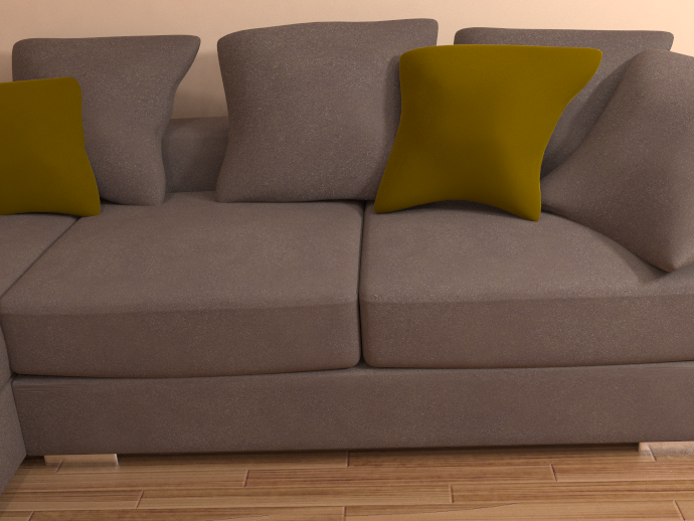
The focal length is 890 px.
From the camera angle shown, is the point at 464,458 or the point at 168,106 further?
the point at 168,106

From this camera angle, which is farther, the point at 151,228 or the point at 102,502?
the point at 151,228

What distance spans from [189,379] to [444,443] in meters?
0.74

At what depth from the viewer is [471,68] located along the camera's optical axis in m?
2.76

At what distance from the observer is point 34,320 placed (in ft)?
7.92

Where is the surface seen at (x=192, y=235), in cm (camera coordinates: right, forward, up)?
(-47, 270, 7)

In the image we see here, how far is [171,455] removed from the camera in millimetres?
2653

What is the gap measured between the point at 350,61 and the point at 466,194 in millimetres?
615

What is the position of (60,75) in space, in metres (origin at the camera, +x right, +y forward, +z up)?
(-1.03, 3.17, 0.66)

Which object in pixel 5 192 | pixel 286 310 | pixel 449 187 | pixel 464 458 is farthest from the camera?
pixel 5 192

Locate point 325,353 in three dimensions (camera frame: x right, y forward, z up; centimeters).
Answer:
(-6, 242, -25)

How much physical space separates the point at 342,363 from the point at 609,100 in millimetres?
1215

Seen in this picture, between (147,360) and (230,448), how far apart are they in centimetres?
36

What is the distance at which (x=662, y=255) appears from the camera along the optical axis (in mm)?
2288

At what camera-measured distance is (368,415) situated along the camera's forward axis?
249 centimetres

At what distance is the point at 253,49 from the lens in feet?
9.91

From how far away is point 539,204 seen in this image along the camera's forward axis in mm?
2650

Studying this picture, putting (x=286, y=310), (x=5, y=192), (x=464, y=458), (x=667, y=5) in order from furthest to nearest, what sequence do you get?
(x=667, y=5) → (x=5, y=192) → (x=464, y=458) → (x=286, y=310)

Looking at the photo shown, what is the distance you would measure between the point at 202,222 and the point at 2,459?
3.00 ft

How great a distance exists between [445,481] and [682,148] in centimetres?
110

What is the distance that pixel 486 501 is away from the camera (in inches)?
93.4

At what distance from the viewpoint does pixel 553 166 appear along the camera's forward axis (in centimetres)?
285
